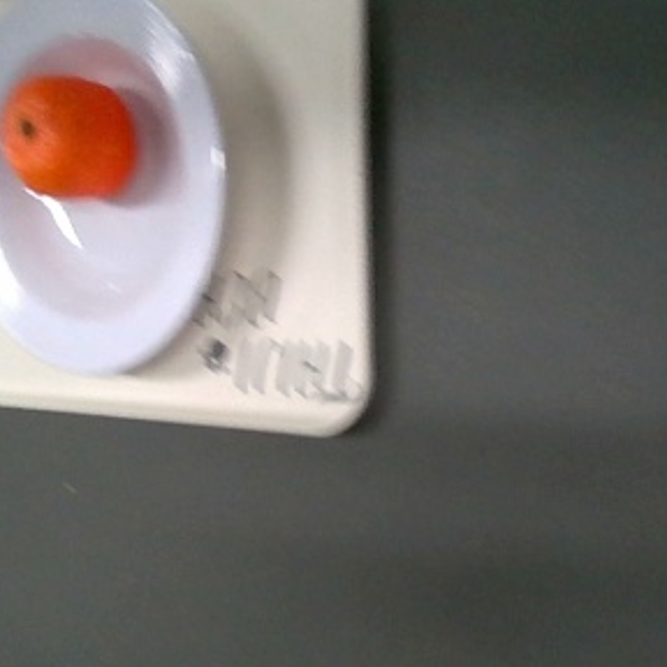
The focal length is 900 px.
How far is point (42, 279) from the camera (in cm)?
57.4
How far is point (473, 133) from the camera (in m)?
0.42
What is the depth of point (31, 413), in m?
0.61
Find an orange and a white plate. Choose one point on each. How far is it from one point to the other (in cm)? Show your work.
Orange: at (66, 130), depth ≈ 47.4 cm
White plate: at (91, 281), depth ≈ 55.5 cm
Gap in the image plane ≈ 7.0 cm
Depth gap = 55.5 - 47.4 = 8.1 cm
Total distance = √(gap in the image plane² + depth gap²) = √(7.0² + 8.1²) = 10.7 cm
